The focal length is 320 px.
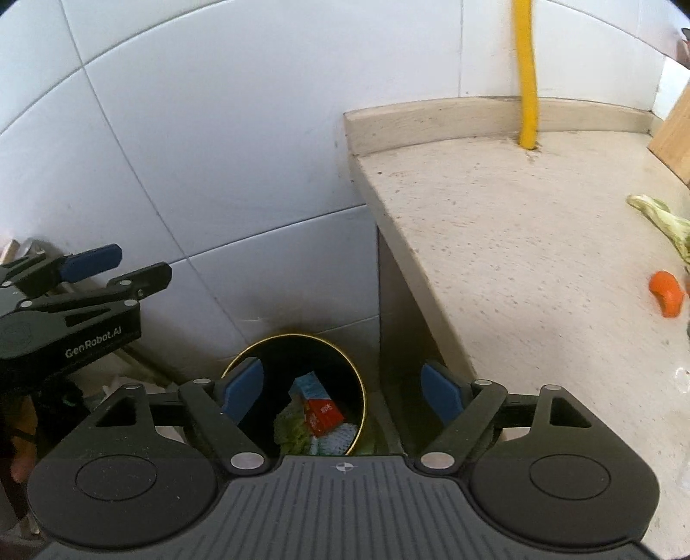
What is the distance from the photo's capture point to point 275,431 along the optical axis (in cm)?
58.3

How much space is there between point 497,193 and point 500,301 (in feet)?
0.35

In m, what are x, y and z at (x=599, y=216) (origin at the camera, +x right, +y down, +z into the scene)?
(0.221, -0.066, 0.211)

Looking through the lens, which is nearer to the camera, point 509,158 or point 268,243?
point 509,158

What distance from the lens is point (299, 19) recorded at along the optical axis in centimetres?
17.8

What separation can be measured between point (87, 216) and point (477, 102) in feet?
1.36

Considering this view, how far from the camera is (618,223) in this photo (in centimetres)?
20.5

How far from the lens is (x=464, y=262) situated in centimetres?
19.6

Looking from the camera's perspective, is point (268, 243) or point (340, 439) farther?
point (340, 439)

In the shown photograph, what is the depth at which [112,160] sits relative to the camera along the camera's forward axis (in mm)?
215

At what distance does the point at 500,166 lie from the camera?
255mm

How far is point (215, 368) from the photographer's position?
534 millimetres

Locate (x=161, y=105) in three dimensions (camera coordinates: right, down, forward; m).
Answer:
(-0.153, -0.153, 0.198)

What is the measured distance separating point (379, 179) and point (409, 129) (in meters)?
0.07

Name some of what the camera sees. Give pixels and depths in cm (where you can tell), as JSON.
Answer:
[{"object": "yellow pipe", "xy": [527, 86], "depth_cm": 23.0}, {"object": "limp green vegetable scrap", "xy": [664, 228]}, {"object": "speckled stone tabletop", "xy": [518, 259], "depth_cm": 19.3}, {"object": "round black bin", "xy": [302, 388], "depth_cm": 55.4}]

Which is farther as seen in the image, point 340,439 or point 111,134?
point 340,439

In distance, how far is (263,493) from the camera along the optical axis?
0.05m

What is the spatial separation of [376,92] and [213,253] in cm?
24.3
